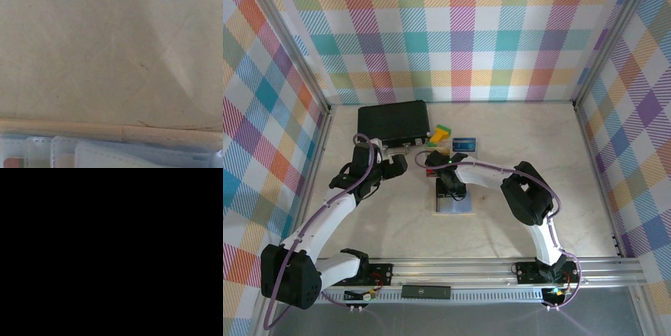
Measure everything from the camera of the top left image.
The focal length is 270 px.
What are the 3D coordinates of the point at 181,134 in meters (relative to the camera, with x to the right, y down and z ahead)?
(0.024, 0.017, 0.088)

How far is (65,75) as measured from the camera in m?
0.091

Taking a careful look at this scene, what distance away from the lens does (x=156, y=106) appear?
3.45 inches

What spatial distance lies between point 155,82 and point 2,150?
0.063 meters

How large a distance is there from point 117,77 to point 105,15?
19 millimetres

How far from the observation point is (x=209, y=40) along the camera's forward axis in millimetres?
80

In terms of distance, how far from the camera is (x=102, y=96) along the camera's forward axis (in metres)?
0.090

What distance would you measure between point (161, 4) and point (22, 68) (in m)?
0.050

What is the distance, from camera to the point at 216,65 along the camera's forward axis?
8.1cm

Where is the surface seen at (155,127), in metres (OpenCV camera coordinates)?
(0.015, 0.015, 0.089)

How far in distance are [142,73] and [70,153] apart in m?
0.037

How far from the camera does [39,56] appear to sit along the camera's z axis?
0.091 m

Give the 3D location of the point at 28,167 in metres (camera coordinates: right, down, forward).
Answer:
(-0.031, 0.031, 0.100)

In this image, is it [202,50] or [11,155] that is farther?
[11,155]

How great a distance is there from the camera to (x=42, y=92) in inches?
3.69

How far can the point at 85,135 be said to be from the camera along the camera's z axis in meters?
0.095

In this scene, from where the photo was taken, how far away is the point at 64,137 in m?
0.095
